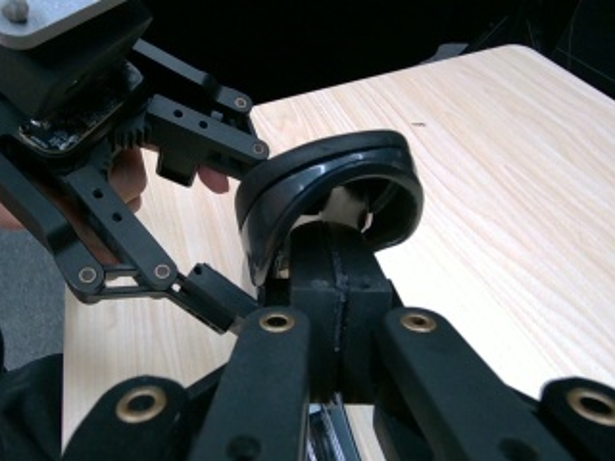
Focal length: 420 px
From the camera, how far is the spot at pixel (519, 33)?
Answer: I'd estimate 51.6 in.
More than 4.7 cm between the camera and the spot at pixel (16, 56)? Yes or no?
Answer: Yes
